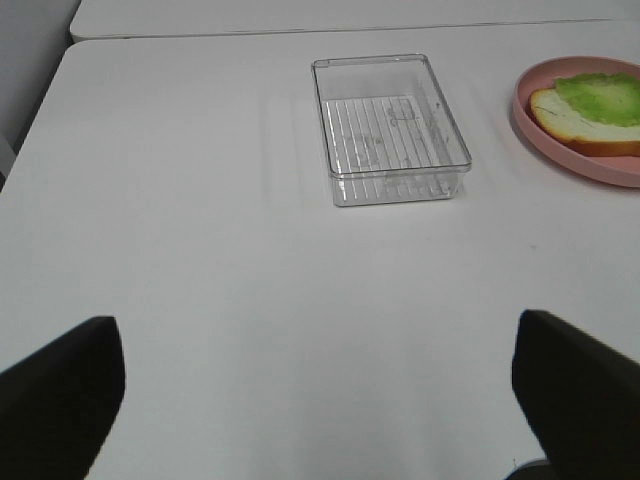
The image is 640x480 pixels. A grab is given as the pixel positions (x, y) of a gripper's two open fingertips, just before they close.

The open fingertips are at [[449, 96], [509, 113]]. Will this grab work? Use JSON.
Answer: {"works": false, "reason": "misses"}

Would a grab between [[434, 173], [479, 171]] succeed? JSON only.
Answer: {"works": false, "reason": "off_balance"}

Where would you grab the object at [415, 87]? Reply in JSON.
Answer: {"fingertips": [[410, 122], [456, 107]]}

